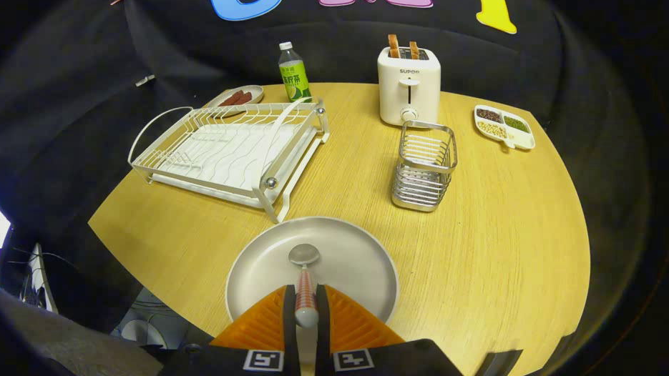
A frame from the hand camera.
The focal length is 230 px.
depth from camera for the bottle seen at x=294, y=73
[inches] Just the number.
18.8
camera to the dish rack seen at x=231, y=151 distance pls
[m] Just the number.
0.450
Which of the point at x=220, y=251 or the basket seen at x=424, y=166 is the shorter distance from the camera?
basket seen at x=424, y=166
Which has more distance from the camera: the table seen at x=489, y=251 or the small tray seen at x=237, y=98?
small tray
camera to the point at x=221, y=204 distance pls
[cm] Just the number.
36.0
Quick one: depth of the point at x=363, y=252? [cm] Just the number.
26.0
